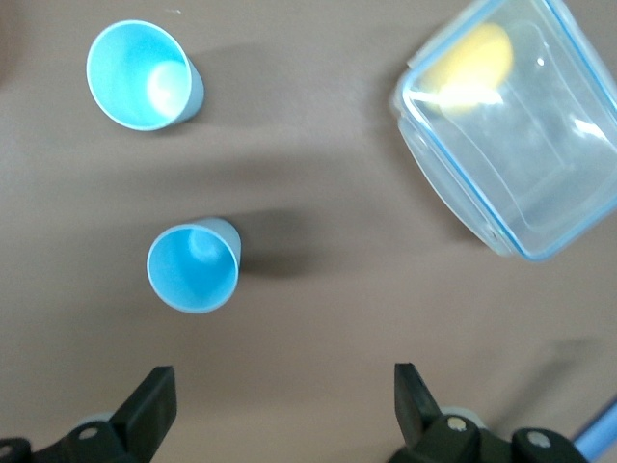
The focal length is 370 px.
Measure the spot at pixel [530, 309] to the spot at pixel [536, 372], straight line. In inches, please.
Approx. 3.4 inches.
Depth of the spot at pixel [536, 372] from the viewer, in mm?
Approx. 441 millimeters.
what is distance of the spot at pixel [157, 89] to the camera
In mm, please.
Approx. 352 millimeters.
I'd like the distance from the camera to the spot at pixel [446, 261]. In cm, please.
Approx. 40.4 centimeters.
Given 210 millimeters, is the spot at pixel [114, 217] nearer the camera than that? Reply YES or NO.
NO.
